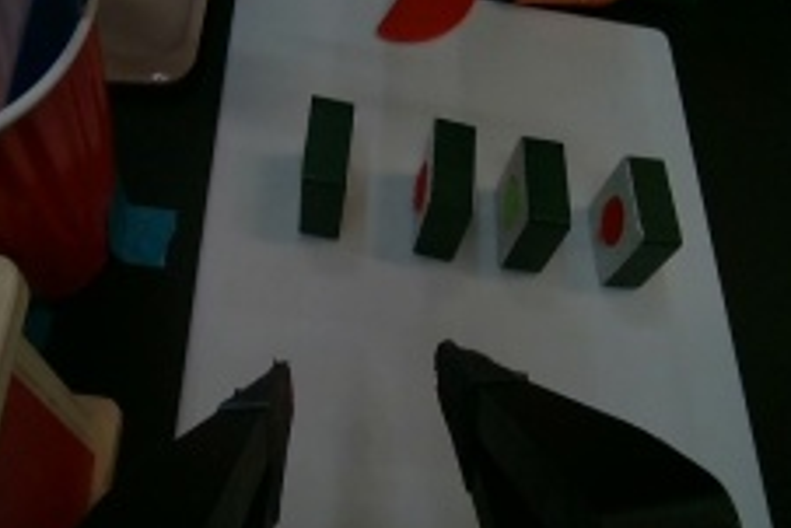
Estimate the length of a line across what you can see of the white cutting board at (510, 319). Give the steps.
Actual size ≈ 26.2 cm
Edge pixels: (182, 390), (716, 276)
Size in the image = sqrt((716 - 182)^2 + (390 - 276)^2) = 546 px
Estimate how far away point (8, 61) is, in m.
0.21
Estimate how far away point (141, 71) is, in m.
0.27
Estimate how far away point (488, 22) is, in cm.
30.8
